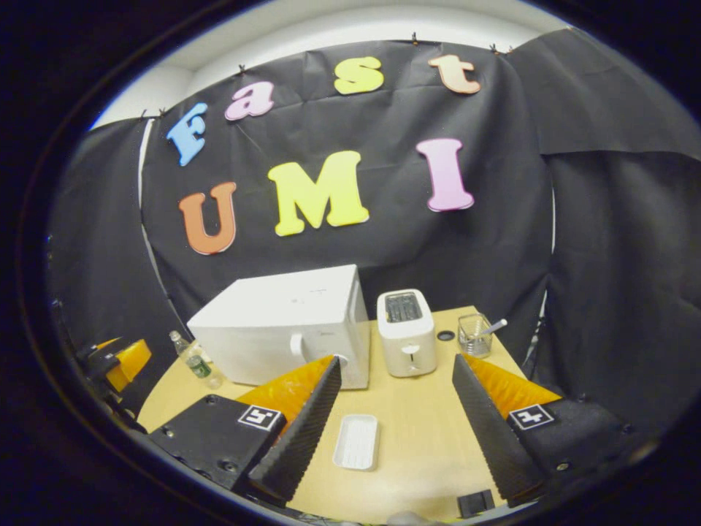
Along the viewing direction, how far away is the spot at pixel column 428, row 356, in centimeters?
48.2
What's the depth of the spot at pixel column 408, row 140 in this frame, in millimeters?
727
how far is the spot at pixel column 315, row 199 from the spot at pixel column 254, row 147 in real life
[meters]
0.384
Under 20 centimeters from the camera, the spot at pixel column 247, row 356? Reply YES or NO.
NO
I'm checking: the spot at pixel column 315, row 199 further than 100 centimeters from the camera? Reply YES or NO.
NO
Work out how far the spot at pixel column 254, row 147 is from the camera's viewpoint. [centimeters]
78.8
